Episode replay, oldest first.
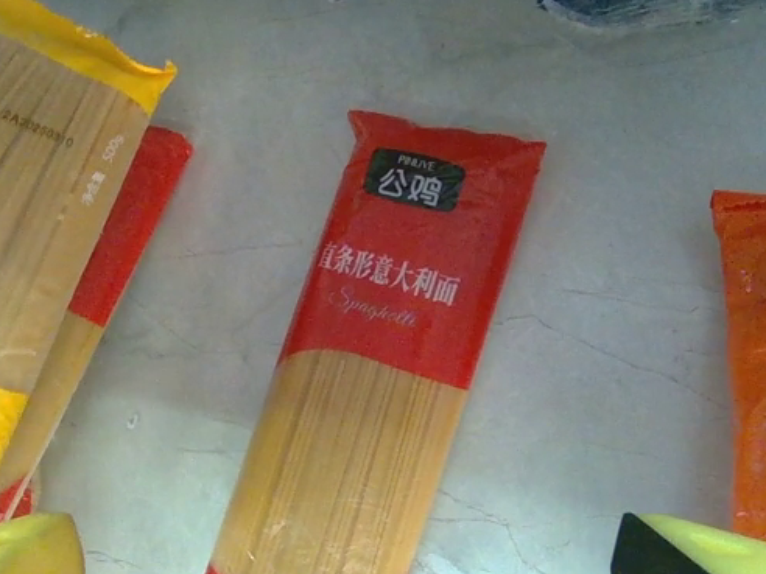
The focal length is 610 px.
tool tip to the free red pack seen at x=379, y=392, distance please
About 15.2cm.
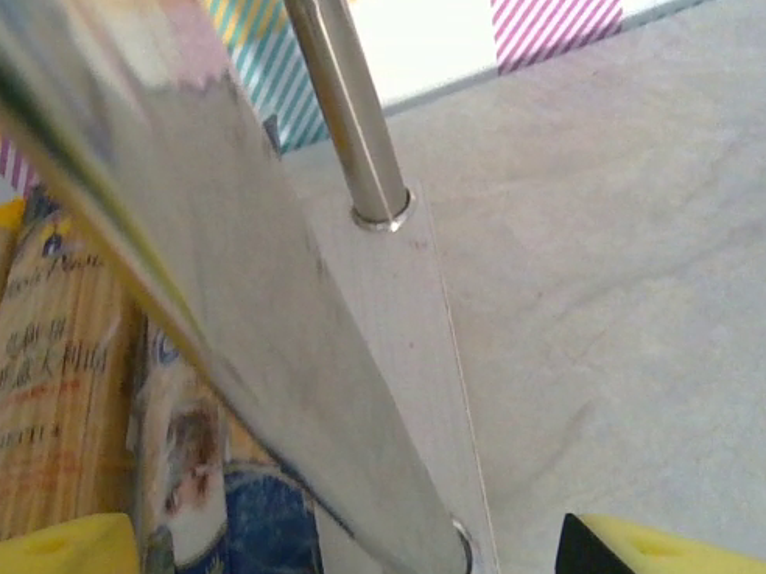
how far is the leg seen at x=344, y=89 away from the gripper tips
About 17.6cm.
